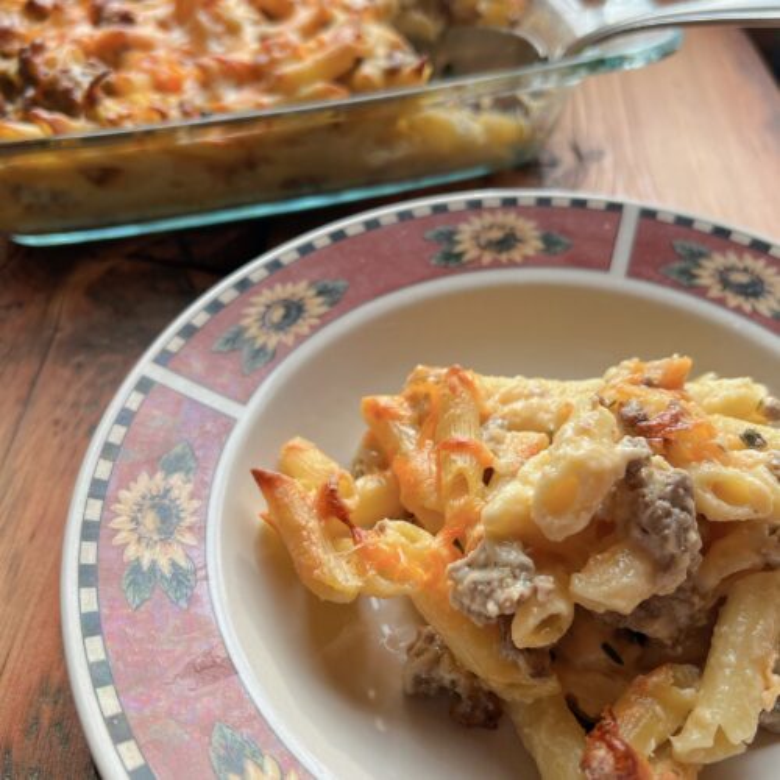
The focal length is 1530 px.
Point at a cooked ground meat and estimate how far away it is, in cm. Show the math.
Pixel: (660, 517)
Edges: (637, 460), (685, 574)
Size in the image = sqrt((685 - 637)^2 + (574 - 460)^2) = 124 px
Physical size ≈ 2.7 cm
Distance from the camera = focal length * physical size / size in the image = 1530 * 2.7 / 124 = 33.3 cm
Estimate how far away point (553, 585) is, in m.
0.336
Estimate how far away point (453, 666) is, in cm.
36.1
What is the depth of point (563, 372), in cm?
45.4
